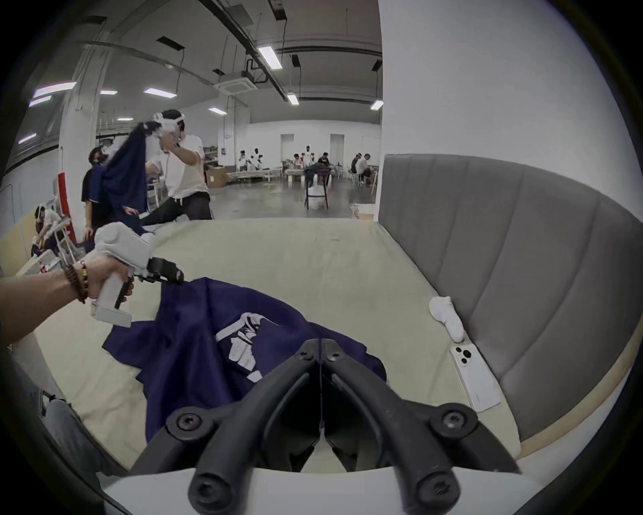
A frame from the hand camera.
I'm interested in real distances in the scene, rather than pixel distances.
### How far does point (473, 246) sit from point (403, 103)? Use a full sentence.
From point (403, 103) to point (473, 246) it is 99.6 cm.

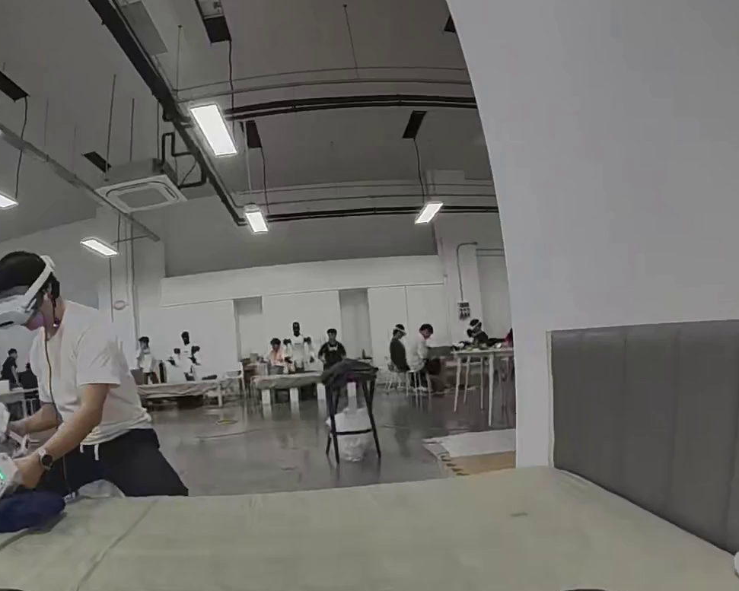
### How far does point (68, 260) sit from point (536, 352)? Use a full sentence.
From point (536, 352) to point (68, 260) it is 1008.5 cm.

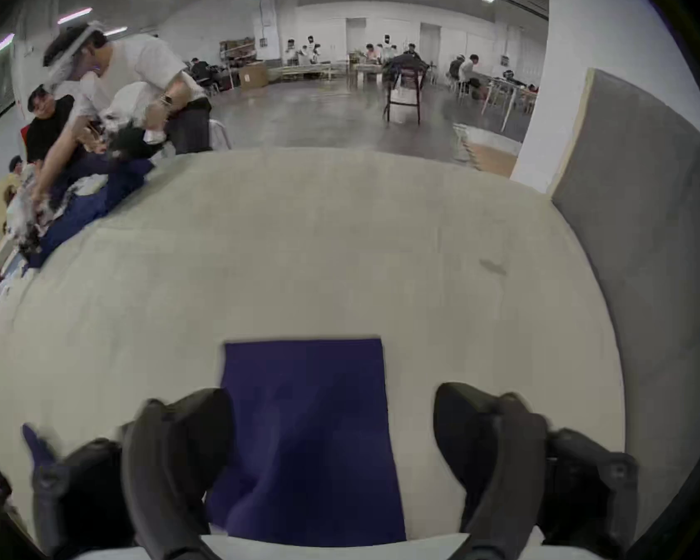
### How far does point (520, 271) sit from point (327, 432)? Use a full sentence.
From point (327, 432) to point (520, 271) it is 31.6 cm.

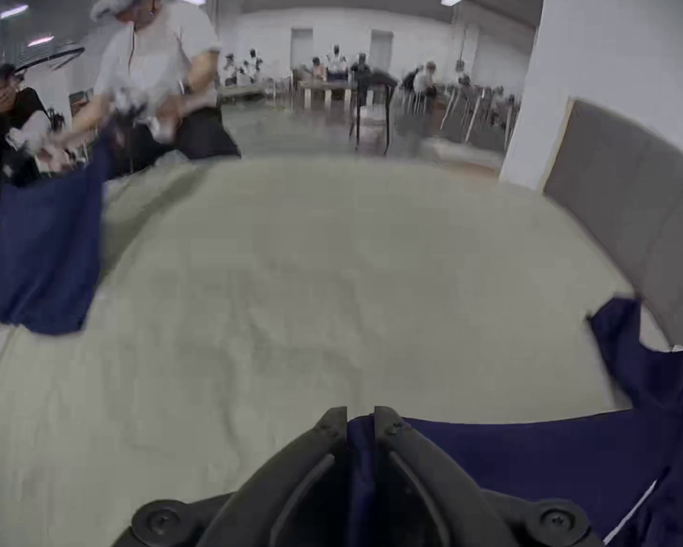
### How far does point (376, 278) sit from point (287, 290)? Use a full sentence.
From point (287, 290) to point (376, 278) it is 12.2 cm.

